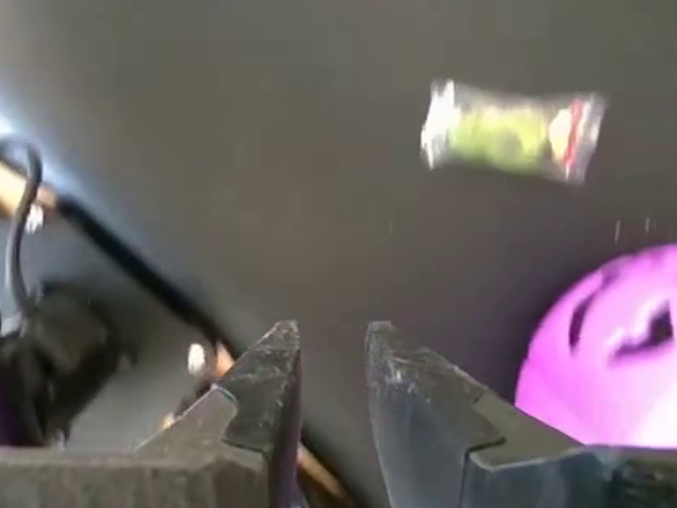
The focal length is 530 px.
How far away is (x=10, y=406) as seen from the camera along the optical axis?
14.6 cm

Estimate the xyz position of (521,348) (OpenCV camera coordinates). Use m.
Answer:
(0.095, 0.049, 0.283)

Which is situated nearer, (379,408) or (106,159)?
(379,408)

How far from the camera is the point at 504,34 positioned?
25.8 centimetres

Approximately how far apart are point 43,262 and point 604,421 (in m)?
0.253

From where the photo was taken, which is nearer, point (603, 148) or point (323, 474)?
point (603, 148)

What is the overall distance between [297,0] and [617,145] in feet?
0.558

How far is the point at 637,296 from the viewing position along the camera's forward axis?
0.686 feet

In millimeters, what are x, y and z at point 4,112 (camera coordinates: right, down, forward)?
(-175, -74, 260)

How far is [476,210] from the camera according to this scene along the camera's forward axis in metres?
0.271

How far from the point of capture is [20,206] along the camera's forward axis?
251 millimetres

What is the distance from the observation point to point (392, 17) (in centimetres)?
25.6

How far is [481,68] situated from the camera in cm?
26.0

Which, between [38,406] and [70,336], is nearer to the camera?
[38,406]

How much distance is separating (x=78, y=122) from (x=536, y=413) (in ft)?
0.836

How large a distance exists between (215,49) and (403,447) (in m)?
0.231

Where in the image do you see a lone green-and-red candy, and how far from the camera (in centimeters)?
(512, 132), 26.5 centimeters

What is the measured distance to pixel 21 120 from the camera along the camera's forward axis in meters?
0.261
